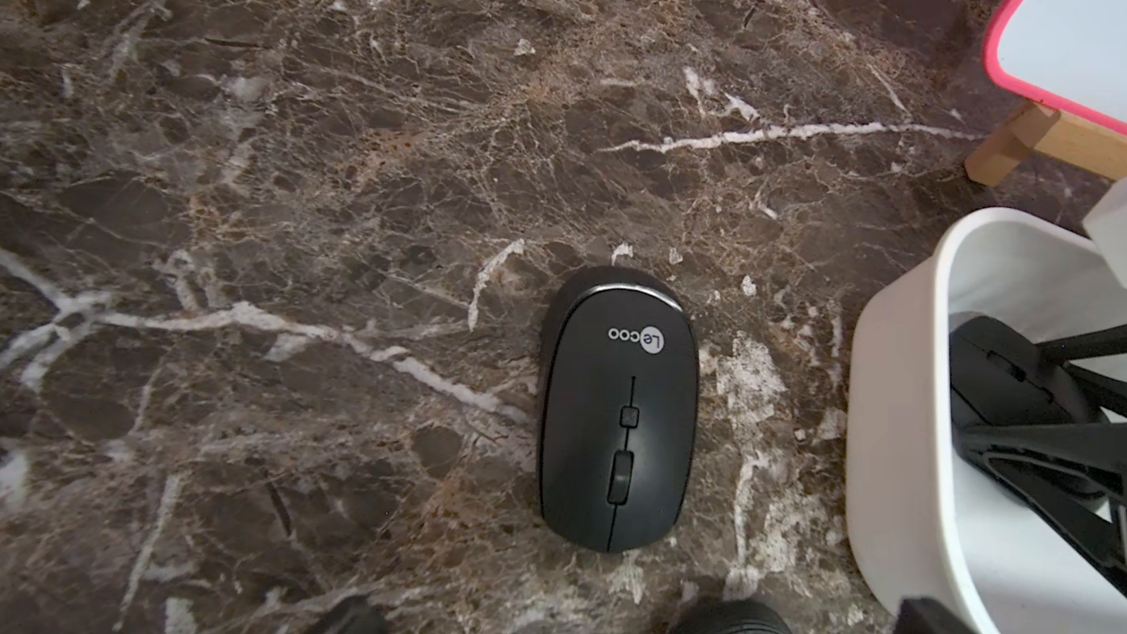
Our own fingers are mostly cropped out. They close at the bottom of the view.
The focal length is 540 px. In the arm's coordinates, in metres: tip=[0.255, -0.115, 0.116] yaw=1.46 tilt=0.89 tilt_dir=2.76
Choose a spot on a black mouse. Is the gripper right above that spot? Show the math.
Black mouse: pixel (621, 357)
Where the gripper would land: (543, 588)
Offset right in the picture ≈ 0.017 m
Offset up in the picture ≈ 0.069 m
Picture right, in the arm's axes = (cos(yaw), sin(yaw)) = (cos(1.46), sin(1.46)) = (0.111, 0.994)
Picture up, in the arm's axes = (-sin(yaw), cos(yaw)) = (-0.994, 0.111)
Move = offset right · picture right + offset up · picture up = 0.017 · (0.111, 0.994) + 0.069 · (-0.994, 0.111) = (-0.067, 0.025) m
New position = tip + move = (0.255, -0.115) + (-0.067, 0.025) = (0.188, -0.090) m
Length of the move = √((-0.067)² + 0.025²) = 0.072 m
Lined up (within 0.02 m)? 0.072 ≥ 0.02, so no
